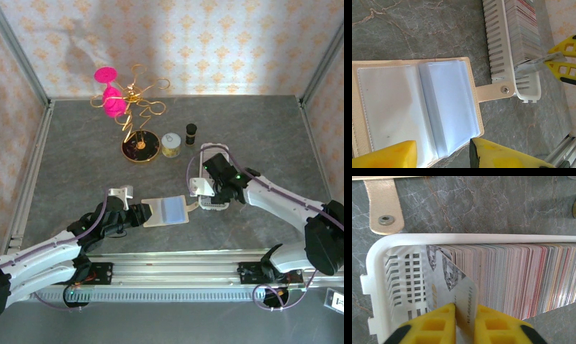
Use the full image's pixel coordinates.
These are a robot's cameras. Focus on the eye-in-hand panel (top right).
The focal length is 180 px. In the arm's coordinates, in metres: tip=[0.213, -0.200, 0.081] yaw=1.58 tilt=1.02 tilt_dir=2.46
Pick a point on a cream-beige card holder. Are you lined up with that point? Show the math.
Cream-beige card holder: pixel (412, 109)
Where the gripper would land, going straight down: (386, 142)
Gap right in the picture: about 0.024 m
Gap up in the picture: about 0.028 m
Picture right, in the arm's axes = (cos(yaw), sin(yaw)) = (cos(1.58), sin(1.58)) = (-0.009, 1.000)
Picture up, in the arm's axes = (-sin(yaw), cos(yaw)) = (-1.000, -0.009)
Move = gap right * picture right + gap up * picture up = 0.024 * (-0.009, 1.000) + 0.028 * (-1.000, -0.009) = (-0.028, 0.024) m
New position = tip + move = (0.213, -0.200) + (-0.028, 0.024) = (0.185, -0.176) m
Distance to move = sqrt((-0.028)^2 + 0.024^2) = 0.037 m
Lined up (within 0.02 m)? 0.037 >= 0.02, so no
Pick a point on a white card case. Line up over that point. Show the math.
White card case: pixel (510, 32)
Where the gripper would land, going straight down: (386, 142)
Gap right in the picture: about 0.167 m
Gap up in the picture: about 0.147 m
Picture right, in the arm's axes = (cos(yaw), sin(yaw)) = (cos(1.58), sin(1.58)) = (-0.009, 1.000)
Picture up, in the arm's axes = (-sin(yaw), cos(yaw)) = (-1.000, -0.009)
Move = gap right * picture right + gap up * picture up = 0.167 * (-0.009, 1.000) + 0.147 * (-1.000, -0.009) = (-0.149, 0.166) m
New position = tip + move = (0.213, -0.200) + (-0.149, 0.166) = (0.064, -0.034) m
Distance to move = sqrt((-0.149)^2 + 0.166^2) = 0.223 m
Already lined up (within 0.02 m)? 0.223 >= 0.02, so no
